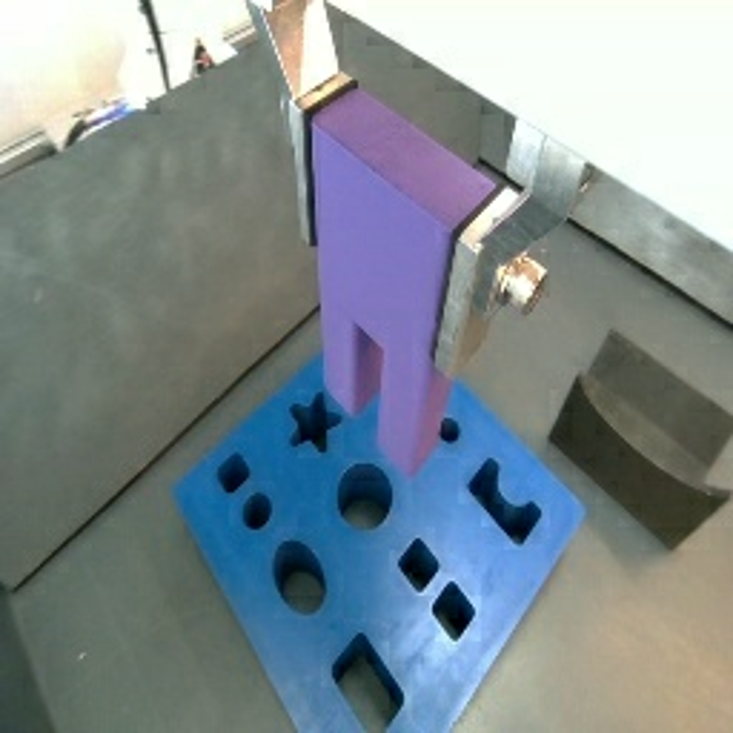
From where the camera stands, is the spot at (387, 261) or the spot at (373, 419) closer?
The spot at (387, 261).
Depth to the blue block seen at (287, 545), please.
33.5 cm.
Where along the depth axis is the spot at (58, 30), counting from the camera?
64.2 cm.
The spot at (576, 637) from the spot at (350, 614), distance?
18.1 cm.
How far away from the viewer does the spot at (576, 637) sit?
34.4 cm.
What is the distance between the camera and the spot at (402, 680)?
28.8 cm.
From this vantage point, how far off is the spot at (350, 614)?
30.7 cm.
